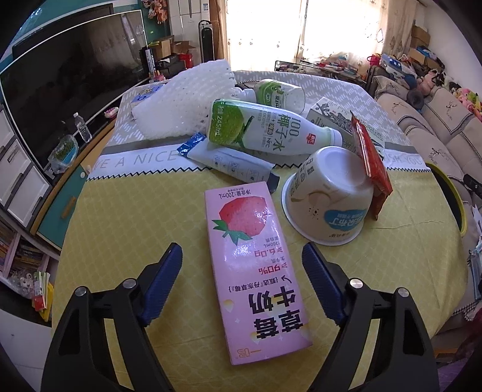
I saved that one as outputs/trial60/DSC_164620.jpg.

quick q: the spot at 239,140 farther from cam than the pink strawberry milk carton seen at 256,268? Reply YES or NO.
YES.
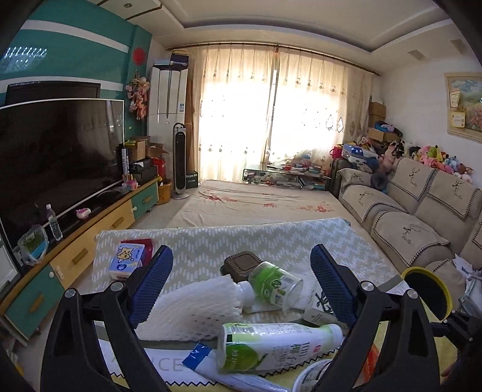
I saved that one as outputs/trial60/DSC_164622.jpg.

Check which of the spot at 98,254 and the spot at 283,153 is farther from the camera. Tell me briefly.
Probably the spot at 283,153.
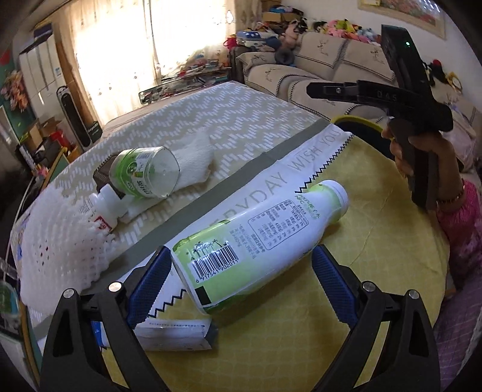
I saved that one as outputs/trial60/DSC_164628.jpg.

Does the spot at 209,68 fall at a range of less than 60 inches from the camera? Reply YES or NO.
NO.
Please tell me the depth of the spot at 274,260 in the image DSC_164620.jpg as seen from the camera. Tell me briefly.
It's about 4.6 inches away.
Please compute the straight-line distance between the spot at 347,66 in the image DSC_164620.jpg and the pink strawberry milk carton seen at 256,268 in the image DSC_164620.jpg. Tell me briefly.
Around 117.7 inches, point to point.
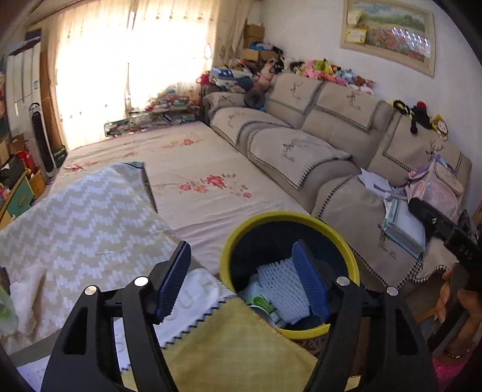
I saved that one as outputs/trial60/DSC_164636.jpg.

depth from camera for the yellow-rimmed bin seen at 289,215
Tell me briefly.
The camera is 13.5 inches from the yellow-rimmed bin seen at 289,215.
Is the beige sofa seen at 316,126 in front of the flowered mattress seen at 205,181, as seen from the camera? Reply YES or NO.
NO.
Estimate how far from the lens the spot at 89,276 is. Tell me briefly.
Estimated at 6.1 inches.
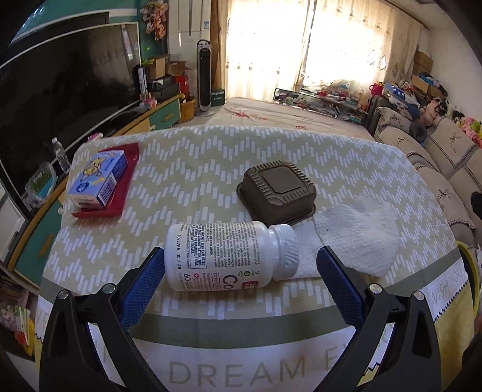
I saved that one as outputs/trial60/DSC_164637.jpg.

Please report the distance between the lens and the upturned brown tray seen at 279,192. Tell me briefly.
About 6.4 inches from the camera.
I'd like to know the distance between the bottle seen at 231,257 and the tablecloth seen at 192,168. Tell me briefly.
That's roughly 5.4 inches.
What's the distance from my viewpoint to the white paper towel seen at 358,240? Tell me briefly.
Its depth is about 5.8 inches.
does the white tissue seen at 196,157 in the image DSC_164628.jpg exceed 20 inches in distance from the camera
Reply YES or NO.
NO.
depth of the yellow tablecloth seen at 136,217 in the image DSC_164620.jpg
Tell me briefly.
Close to 6.8 inches.
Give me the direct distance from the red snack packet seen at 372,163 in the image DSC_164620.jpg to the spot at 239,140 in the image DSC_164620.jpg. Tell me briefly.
Straight line: 5.7 inches.
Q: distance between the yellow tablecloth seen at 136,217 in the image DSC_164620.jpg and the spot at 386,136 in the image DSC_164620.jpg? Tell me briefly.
approx 16.6 inches
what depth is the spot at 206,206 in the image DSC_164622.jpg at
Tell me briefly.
70.3 inches from the camera.
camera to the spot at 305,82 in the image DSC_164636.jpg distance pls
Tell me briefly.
Close to 59.3 inches.
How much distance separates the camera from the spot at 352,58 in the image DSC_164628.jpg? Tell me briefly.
It's about 43.8 inches away.
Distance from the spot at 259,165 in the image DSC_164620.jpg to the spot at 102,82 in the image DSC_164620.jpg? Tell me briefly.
That's roughly 65.7 inches.
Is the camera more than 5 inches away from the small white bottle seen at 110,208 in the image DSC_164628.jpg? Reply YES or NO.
YES.
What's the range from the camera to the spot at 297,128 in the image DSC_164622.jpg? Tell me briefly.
100.6 inches or so.
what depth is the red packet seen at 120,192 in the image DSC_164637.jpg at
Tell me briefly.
Its depth is about 7.2 inches.
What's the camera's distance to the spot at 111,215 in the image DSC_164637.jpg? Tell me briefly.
It's about 6.4 inches away.
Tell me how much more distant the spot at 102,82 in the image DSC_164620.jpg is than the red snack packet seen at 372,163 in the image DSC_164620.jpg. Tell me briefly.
The spot at 102,82 in the image DSC_164620.jpg sits 33.9 inches further back.
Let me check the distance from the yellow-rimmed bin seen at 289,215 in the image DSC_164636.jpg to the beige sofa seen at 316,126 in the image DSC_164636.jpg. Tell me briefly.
55.4 inches or so.
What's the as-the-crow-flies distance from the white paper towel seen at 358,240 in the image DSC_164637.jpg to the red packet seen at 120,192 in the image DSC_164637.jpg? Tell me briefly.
Roughly 10.0 inches in a straight line.
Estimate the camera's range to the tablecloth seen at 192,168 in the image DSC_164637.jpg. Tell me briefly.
Approximately 8.3 inches.
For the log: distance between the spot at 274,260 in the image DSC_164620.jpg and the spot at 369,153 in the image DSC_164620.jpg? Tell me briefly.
About 4.6 inches, straight-line.
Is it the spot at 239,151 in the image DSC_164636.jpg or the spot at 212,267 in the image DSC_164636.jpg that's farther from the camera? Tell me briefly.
The spot at 239,151 in the image DSC_164636.jpg is the farther one.
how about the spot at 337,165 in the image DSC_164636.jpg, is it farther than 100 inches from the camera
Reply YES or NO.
NO.
